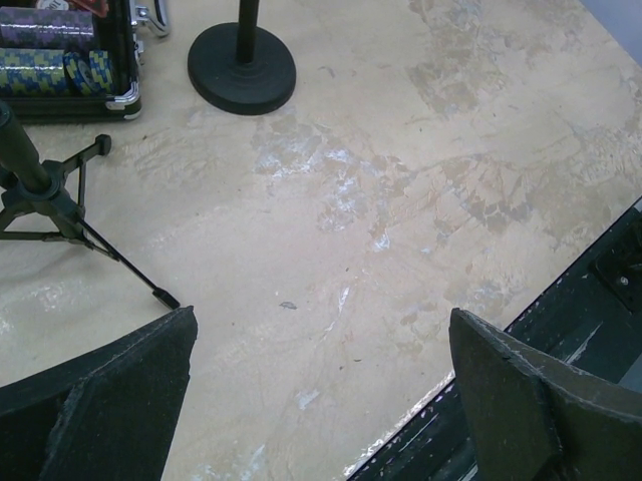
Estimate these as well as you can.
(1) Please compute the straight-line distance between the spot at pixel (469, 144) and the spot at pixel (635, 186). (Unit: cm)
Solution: Roughly 24.5cm
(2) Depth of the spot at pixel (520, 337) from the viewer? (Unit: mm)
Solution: Roughly 415mm
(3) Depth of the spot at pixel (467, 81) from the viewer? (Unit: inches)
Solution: Roughly 21.0in
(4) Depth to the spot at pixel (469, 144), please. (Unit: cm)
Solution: Roughly 49.4cm
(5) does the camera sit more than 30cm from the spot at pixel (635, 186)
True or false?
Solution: True
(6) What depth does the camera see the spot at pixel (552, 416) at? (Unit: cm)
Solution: Roughly 7.3cm
